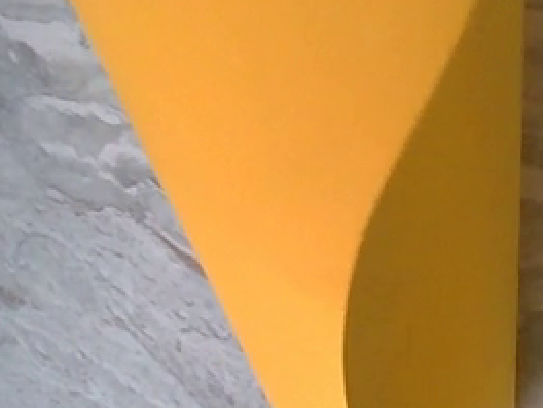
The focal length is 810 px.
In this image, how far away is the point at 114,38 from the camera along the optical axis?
0.14 meters

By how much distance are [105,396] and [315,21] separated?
0.431ft

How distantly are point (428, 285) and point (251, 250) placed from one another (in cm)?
4.3

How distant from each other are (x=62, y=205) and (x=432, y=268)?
4.20 inches

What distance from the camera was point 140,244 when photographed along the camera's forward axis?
0.534 feet

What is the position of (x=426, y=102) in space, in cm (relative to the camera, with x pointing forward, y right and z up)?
(9.4, 1.8, 1.2)

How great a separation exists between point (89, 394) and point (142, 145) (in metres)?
0.09

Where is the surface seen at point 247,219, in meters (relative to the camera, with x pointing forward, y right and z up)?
(0.129, -0.003, -0.002)

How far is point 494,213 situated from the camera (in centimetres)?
9.2

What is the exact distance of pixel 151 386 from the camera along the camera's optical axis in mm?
184

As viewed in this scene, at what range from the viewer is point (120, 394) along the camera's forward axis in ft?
0.65

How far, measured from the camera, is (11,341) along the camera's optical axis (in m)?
0.23

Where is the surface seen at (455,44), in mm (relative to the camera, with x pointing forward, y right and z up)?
(89, 21, 18)

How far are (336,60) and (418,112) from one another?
1.4 centimetres

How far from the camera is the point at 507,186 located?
0.302ft

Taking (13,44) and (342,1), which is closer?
(342,1)

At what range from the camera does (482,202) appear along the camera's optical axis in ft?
0.30

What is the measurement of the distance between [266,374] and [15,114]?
80mm

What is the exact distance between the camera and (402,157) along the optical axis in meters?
0.10
